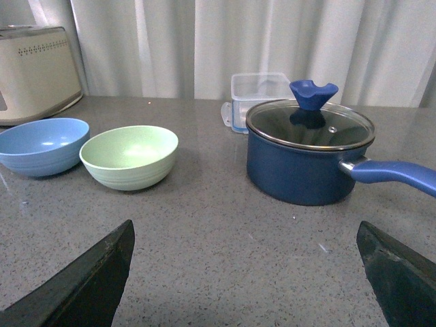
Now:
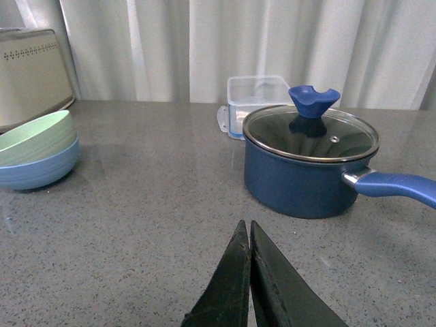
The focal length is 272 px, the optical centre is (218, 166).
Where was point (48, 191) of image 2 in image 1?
[60, 179]
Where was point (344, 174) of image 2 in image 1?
[341, 162]
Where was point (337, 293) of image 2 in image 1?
[333, 271]
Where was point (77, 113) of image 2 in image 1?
[85, 108]
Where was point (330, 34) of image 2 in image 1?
[332, 33]
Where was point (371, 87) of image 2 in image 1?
[372, 85]
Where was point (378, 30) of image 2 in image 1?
[378, 30]
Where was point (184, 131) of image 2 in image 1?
[189, 125]
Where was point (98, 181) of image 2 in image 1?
hidden
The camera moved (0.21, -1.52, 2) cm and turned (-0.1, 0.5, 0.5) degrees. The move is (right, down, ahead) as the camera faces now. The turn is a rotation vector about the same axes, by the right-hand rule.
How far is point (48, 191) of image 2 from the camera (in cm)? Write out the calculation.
Match in image 1: (60, 179)
Lens distortion: small
With the camera's turn undone = (60, 179) rotated by (0.1, -0.5, -0.5) degrees = (57, 180)
Disparity in y = 180 - 191 = -11 px
Pixels from centre = 180 - 166 = 14 px
Depth = (focal length * move down - pixels from centre * move ahead) / disparity = (272 * (-1.52) - 14 * 2) / (-11) = (-413.44 - 28) / (-11) = -441.44 / (-11) = 40.1 cm
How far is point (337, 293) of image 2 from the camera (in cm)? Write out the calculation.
Match in image 1: (333, 271)
Lens distortion: small
With the camera's turn undone = (333, 271) rotated by (0.1, -0.5, -0.5) degrees = (331, 269)
Disparity in y = 269 - 293 = -24 px
Pixels from centre = 269 - 166 = 103 px
Depth = (focal length * move down - pixels from centre * move ahead) / disparity = (272 * (-1.52) - 103 * 2) / (-24) = (-413.44 - 206) / (-24) = -619.44 / (-24) = 25.8 cm
